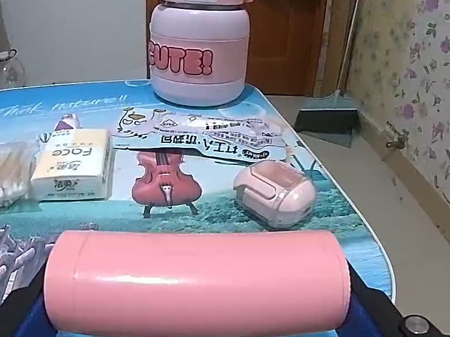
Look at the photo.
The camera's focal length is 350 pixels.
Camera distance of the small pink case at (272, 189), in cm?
Depth: 18.9 cm.
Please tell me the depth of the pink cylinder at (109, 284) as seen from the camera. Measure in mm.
It's 84 mm away.
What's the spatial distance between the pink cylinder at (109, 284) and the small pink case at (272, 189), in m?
Approximately 0.124 m.
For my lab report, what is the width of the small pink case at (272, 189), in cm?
Something like 4.7 cm.
